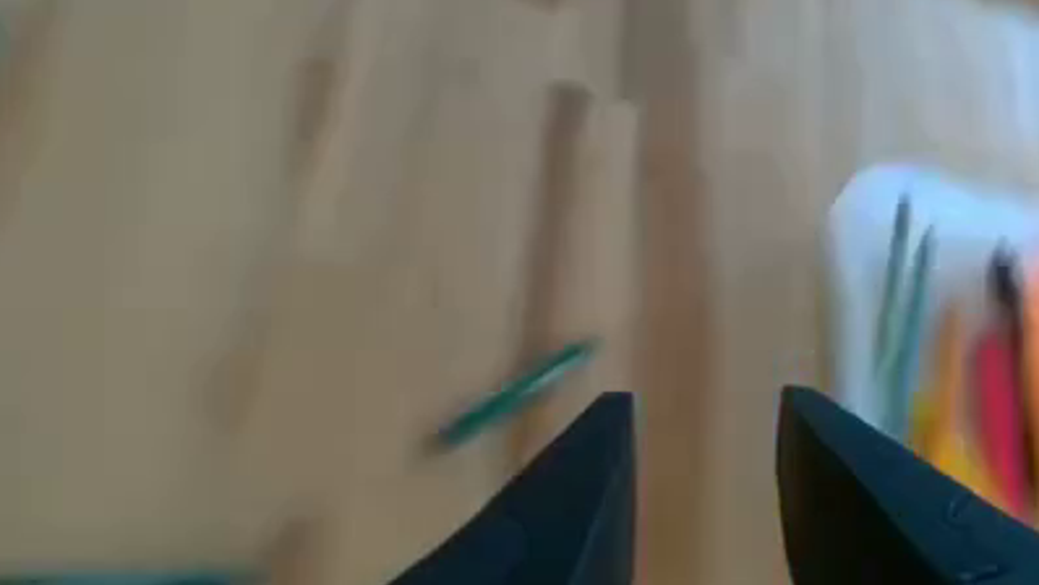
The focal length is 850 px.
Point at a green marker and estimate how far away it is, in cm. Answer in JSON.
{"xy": [567, 359], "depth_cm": 33.3}
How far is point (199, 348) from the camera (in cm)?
28.1
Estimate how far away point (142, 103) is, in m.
0.305
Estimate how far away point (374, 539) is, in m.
0.281
